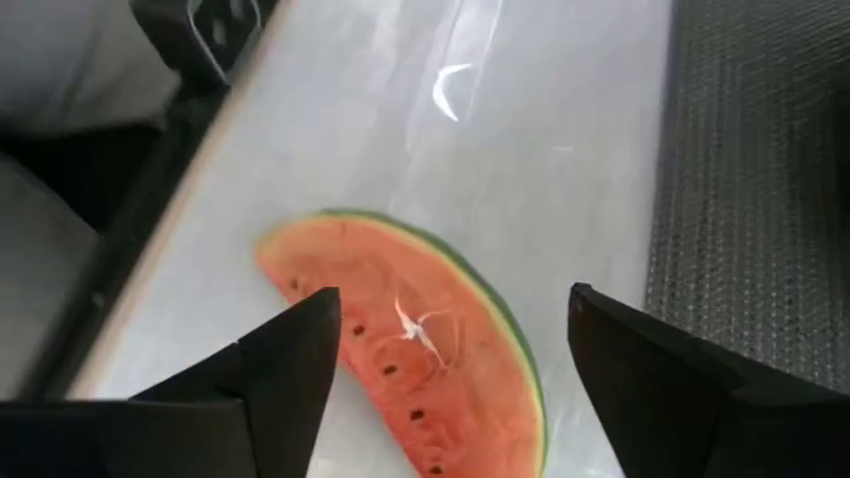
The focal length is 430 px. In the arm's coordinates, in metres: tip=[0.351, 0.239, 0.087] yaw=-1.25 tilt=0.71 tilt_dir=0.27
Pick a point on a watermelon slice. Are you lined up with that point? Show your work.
Watermelon slice: at (413, 337)
Spot straight below the gripper: (441, 340)
Gap right in the picture ≈ -0.011 m
Gap up in the picture ≈ 0.002 m
Picture right, in the arm's axes = (cos(yaw), sin(yaw)) = (cos(-1.25), sin(-1.25)) = (0.315, -0.949)
Picture up, in the arm's axes = (-sin(yaw), cos(yaw)) = (0.949, 0.315)
Move = gap right · picture right + gap up · picture up = -0.011 · (0.315, -0.949) + 0.002 · (0.949, 0.315) = (-0.002, 0.011) m
Target = tip + move = (0.351, 0.239) + (-0.002, 0.011) = (0.349, 0.250) m
Length of the move = √((-0.002)² + 0.011²) = 0.011 m
Lined up (within 0.02 m)? 0.011 < 0.02, so yes
